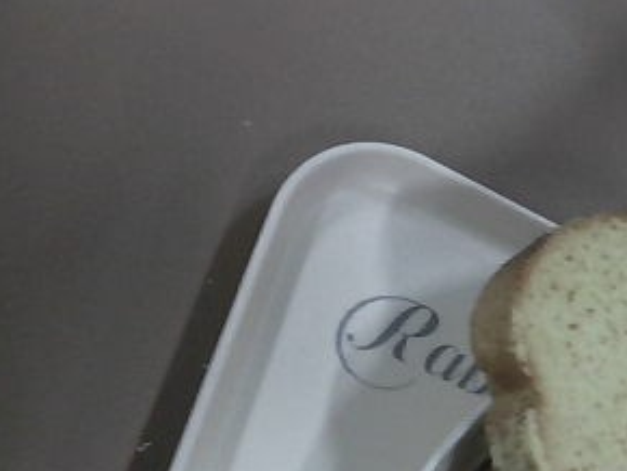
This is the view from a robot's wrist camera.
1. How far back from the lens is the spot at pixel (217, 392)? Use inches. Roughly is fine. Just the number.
9
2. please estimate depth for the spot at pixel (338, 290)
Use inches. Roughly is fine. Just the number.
10
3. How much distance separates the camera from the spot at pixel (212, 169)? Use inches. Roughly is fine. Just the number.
10
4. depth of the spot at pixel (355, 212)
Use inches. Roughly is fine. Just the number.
11
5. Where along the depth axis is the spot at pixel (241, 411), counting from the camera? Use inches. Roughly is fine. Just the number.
10
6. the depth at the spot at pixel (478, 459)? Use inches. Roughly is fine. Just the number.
10
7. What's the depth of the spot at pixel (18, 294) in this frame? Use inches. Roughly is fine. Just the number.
9
